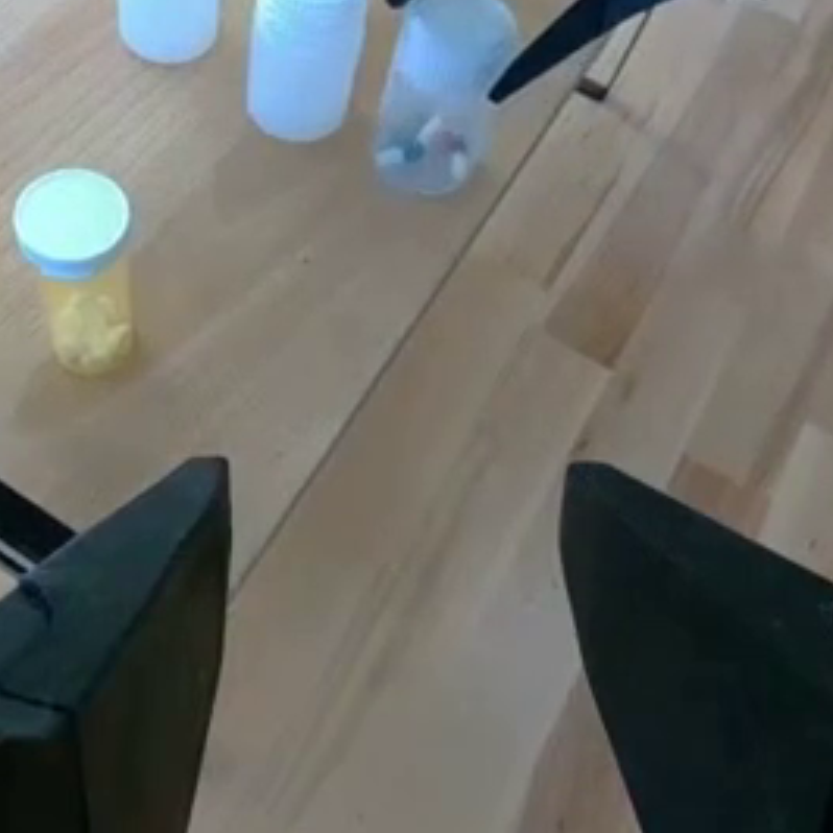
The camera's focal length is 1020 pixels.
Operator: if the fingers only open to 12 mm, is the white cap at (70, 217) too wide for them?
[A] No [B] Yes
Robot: [B] Yes
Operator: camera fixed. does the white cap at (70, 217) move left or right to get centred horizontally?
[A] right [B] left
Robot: [A] right
